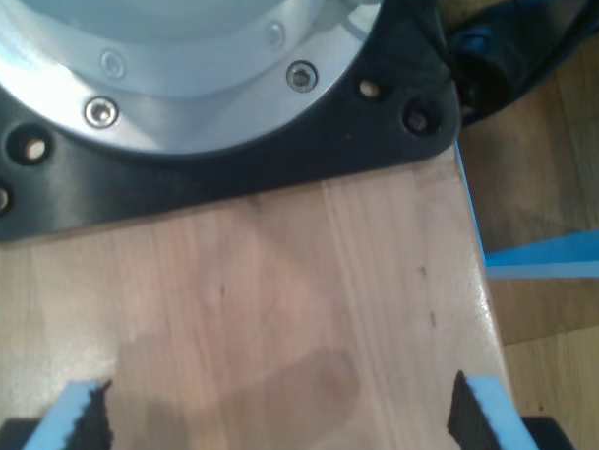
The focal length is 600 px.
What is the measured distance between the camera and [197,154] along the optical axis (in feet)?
0.507

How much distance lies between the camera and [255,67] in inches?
4.84

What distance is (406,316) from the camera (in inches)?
6.95

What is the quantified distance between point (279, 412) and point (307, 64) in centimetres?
9.6

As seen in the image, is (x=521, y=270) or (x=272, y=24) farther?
(x=521, y=270)

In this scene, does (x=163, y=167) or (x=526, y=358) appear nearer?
(x=163, y=167)

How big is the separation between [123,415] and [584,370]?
3.568 feet

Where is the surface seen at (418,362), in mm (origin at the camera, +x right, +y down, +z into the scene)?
(35, 40, 176)

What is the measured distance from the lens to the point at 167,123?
0.480 feet

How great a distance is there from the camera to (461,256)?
179 mm

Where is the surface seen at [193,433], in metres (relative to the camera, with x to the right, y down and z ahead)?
(-0.030, 0.058, 0.168)

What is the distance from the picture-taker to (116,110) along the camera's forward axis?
143 mm

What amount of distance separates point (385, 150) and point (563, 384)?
3.434 feet

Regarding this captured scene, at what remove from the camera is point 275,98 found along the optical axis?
151 mm

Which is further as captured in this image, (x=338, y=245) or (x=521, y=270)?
(x=521, y=270)

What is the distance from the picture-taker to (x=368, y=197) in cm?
17.8

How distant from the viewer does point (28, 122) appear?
0.154 metres

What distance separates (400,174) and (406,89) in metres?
0.025

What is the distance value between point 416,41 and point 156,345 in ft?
0.375

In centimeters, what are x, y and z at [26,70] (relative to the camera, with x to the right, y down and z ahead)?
(-7.0, -3.9, 15.4)

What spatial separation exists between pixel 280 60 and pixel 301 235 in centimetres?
6.0

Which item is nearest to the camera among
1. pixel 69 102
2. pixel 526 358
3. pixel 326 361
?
pixel 69 102

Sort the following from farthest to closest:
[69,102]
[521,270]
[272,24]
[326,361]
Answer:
[521,270]
[326,361]
[69,102]
[272,24]
